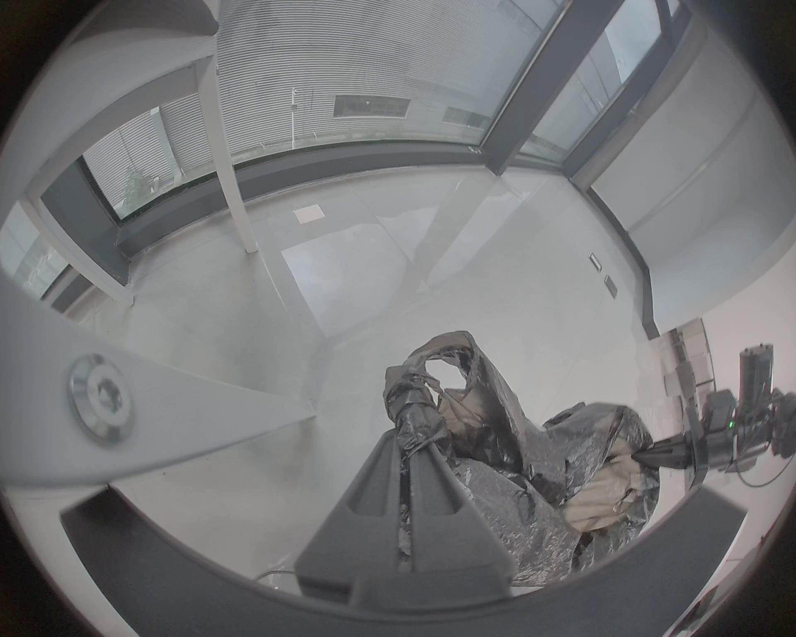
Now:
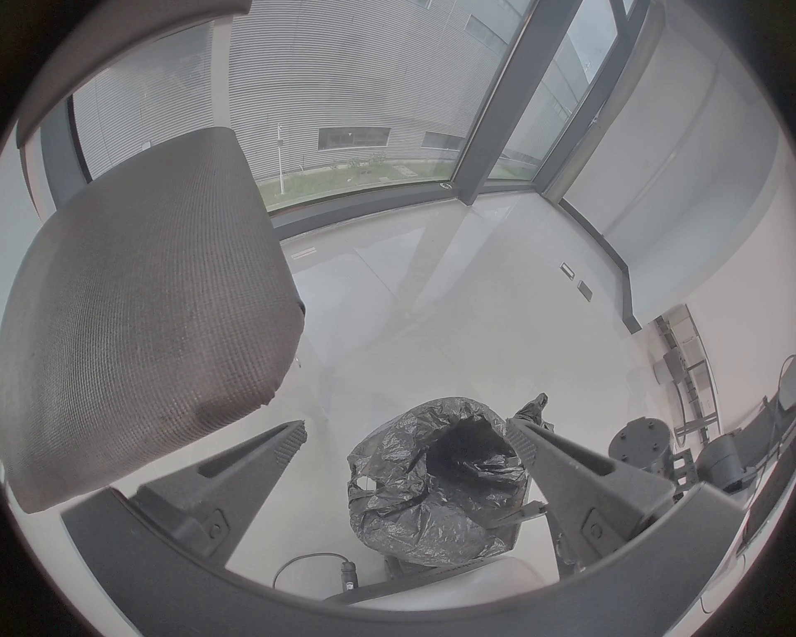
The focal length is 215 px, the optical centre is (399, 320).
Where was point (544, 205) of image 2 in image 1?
[572, 190]
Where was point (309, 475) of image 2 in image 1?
[289, 482]
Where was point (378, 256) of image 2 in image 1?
[394, 215]
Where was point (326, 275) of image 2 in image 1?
[328, 231]
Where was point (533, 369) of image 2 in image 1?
[560, 367]
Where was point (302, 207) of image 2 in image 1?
[307, 153]
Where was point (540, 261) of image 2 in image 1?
[569, 248]
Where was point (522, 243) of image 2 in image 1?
[552, 225]
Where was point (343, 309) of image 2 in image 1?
[346, 273]
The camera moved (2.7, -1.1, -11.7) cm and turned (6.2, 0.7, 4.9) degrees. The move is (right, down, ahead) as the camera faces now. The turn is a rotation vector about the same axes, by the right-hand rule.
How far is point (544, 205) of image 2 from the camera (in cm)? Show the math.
Same point in image 1: (572, 190)
Lens distortion: too large to triangulate
Estimated depth ≈ 166.9 cm
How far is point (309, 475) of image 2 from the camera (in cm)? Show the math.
Same point in image 1: (289, 482)
Lens distortion: too large to triangulate
Estimated depth ≈ 35.4 cm
